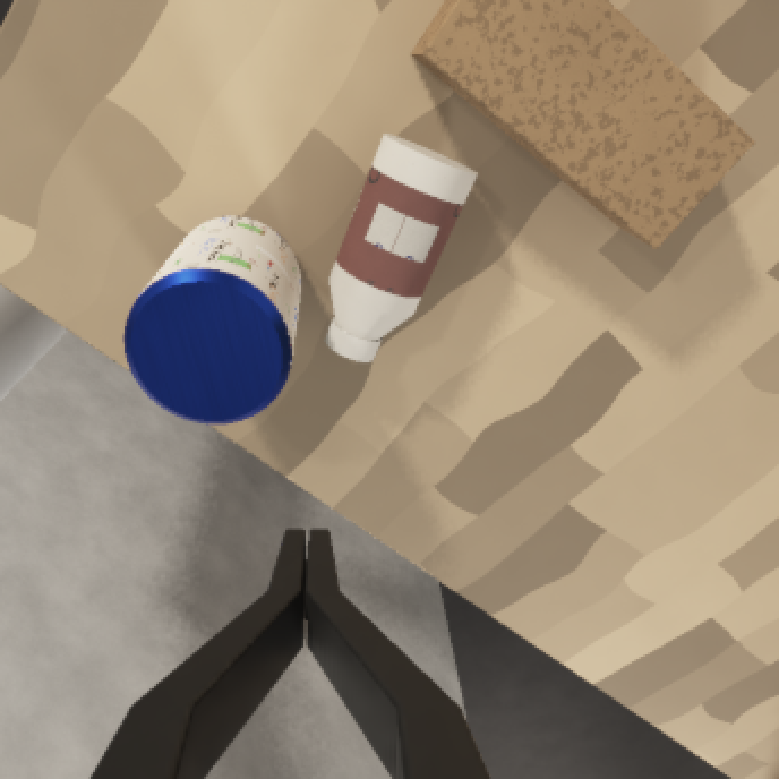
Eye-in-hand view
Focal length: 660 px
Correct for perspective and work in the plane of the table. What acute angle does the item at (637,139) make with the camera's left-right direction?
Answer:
Approximately 37 degrees
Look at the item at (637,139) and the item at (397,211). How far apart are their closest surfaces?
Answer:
Approximately 0.023 m
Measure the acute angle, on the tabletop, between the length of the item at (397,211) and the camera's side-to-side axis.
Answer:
Approximately 67 degrees
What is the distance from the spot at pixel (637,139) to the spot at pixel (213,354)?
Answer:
Approximately 0.214 m
